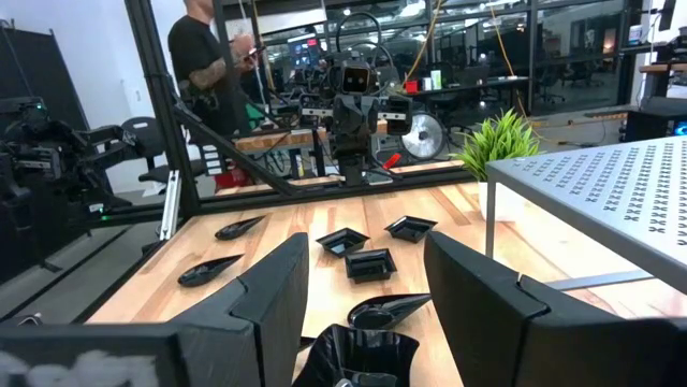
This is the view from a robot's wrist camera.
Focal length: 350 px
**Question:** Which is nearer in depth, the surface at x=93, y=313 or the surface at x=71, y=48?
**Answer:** the surface at x=93, y=313

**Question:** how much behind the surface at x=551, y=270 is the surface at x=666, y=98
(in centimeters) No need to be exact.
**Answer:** 251 cm

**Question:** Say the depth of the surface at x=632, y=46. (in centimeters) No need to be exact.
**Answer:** 365 cm

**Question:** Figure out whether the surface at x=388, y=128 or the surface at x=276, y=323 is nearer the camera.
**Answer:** the surface at x=276, y=323

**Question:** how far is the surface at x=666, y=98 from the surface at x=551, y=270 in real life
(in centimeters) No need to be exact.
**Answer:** 363 cm

